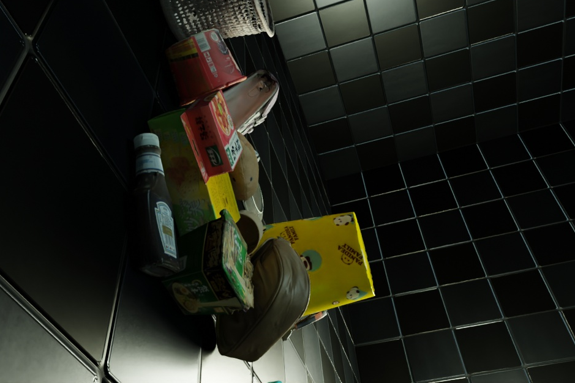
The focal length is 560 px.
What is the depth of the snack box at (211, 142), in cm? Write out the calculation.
Edge pixels: (199, 98), (228, 173)
Physical size: about 12.5 cm
Apparent size = sqrt((228 - 199)^2 + (173 - 98)^2) = 80 px
Depth = focal length * physical size / apparent size = 560 * 12.5 / 80 = 87.5 cm
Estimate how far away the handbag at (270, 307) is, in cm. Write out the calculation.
Edge pixels: (289, 242), (223, 355)
Physical size: about 21.0 cm
Apparent size = sqrt((289 - 223)^2 + (355 - 242)^2) = 131 px
Depth = focal length * physical size / apparent size = 560 * 21.0 / 131 = 89.8 cm
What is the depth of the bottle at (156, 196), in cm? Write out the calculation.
Edge pixels: (136, 136), (163, 277)
Physical size: about 19.5 cm
Apparent size = sqrt((163 - 136)^2 + (277 - 136)^2) = 144 px
Depth = focal length * physical size / apparent size = 560 * 19.5 / 144 = 75.8 cm
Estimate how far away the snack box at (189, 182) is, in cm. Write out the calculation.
Edge pixels: (176, 109), (207, 222)
Physical size: about 19.5 cm
Apparent size = sqrt((207 - 176)^2 + (222 - 109)^2) = 117 px
Depth = focal length * physical size / apparent size = 560 * 19.5 / 117 = 93.3 cm
